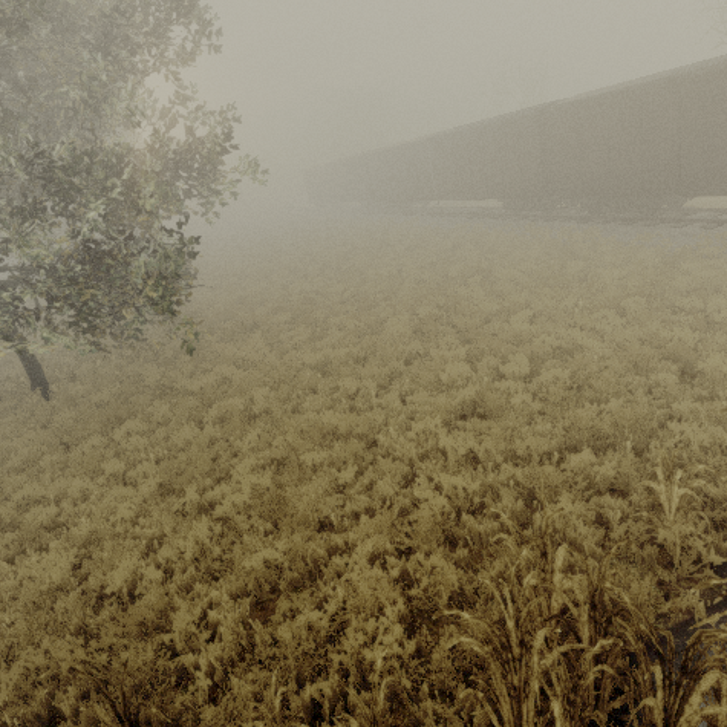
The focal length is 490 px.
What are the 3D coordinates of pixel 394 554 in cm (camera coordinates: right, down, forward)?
(37, 237, 639)

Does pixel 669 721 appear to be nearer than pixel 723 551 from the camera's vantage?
Yes

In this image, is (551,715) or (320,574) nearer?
(551,715)

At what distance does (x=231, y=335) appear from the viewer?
16.2m

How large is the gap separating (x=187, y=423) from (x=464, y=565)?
22.7 ft

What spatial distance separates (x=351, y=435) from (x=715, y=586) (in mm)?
5285

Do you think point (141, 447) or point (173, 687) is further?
point (141, 447)

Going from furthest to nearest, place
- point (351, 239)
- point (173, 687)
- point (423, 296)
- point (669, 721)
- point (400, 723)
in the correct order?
point (351, 239) → point (423, 296) → point (173, 687) → point (400, 723) → point (669, 721)

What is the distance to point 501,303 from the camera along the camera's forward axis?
13.2m

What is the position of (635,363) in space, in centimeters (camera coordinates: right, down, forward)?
(500, -4, 927)

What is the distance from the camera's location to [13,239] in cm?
851

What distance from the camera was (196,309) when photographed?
20306 mm

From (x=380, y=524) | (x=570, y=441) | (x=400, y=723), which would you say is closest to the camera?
(x=400, y=723)

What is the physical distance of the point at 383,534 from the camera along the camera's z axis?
21.7 feet

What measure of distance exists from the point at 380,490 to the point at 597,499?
9.47 ft

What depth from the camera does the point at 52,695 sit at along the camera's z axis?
18.1 ft

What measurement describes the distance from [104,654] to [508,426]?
20.8 feet

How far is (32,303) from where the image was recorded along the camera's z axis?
1171 inches

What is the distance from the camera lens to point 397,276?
64.3 feet

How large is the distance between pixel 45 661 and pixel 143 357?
35.6ft

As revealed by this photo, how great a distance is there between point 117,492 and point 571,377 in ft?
27.8

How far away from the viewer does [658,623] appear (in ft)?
17.3
